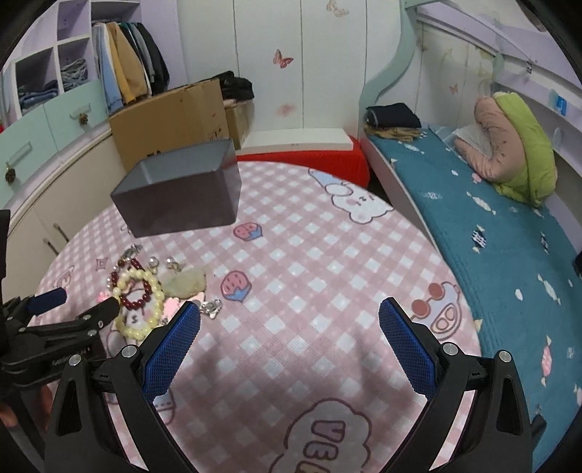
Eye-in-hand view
Prompt: From the camera's point of view, is the spot at (257, 396) more than 0.21 m away? Reply YES or NO.
Response: NO

Prompt: From the camera's point of view, is the spot at (389, 250) more than 0.1 m away? Reply YES or NO.
Response: YES

Prompt: From the camera's point of view, is the spot at (374, 272) more than 0.08 m away? Reply YES or NO.
Response: YES

Prompt: From the camera's point of view, is the spot at (393, 256) more than 0.09 m away? Reply YES or NO.
Response: YES

Prompt: From the camera's point of view, is the spot at (446, 194) more than 1.8 m away? Reply YES or NO.
Response: NO

Prompt: From the camera's point of view, is the spot at (326, 298) more than 0.07 m away? Reply YES or NO.
Response: YES

Prompt: I want to know how far the spot at (389, 250) is from the spot at (257, 396). Round it.
Response: around 0.17 m

